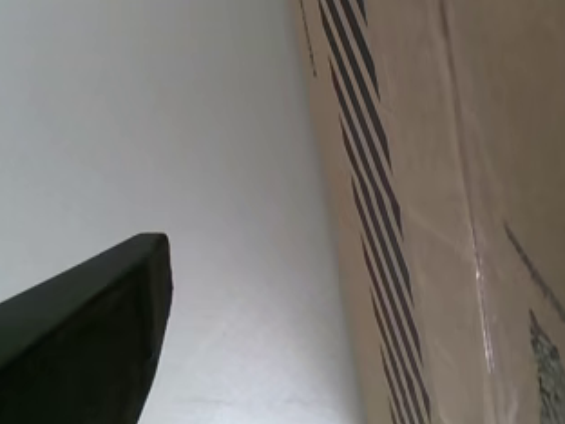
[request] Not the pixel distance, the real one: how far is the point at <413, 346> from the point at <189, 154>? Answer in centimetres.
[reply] Around 8.8 cm.
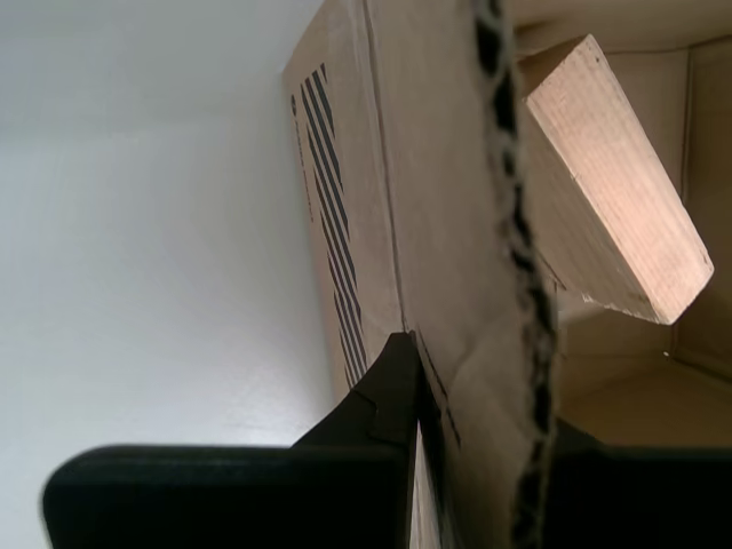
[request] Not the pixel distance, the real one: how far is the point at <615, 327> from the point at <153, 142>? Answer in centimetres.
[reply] Around 27.1 cm.
